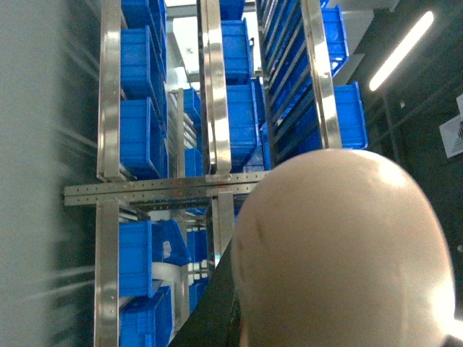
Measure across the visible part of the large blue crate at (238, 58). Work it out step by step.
Actual size ≈ 35.6 cm
Edges: (235, 20), (240, 84)
Size in the image = √((240 - 235)² + (84 - 20)²) = 64 px
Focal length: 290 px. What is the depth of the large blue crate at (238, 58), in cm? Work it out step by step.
Distance from the camera = focal length · actual size / size in the image = 290 · 35.6 / 64 = 161.3 cm
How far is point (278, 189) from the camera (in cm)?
7.1
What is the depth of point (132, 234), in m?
1.36
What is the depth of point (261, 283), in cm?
6.7
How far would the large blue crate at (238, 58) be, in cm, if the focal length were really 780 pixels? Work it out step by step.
Distance from the camera = focal length · actual size / size in the image = 780 · 35.6 / 64 = 433.9 cm
